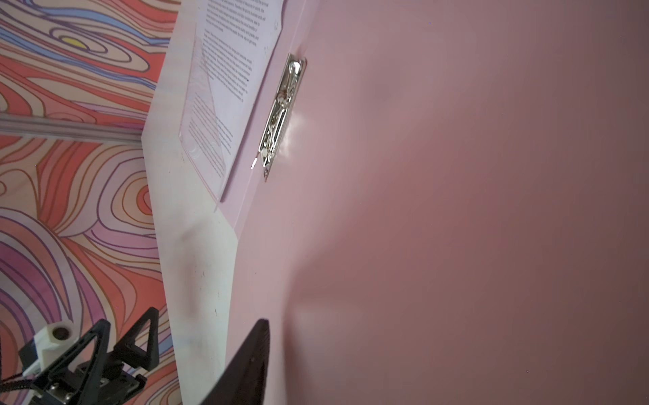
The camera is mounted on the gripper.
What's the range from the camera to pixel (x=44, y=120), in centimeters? 56.4 cm.
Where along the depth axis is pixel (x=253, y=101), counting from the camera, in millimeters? 243 mm.
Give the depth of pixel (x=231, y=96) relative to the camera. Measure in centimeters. 27.6 cm.
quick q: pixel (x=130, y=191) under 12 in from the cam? No.
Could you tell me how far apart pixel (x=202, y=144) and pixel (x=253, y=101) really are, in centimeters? 15.1 cm.
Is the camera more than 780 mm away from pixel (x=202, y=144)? No.
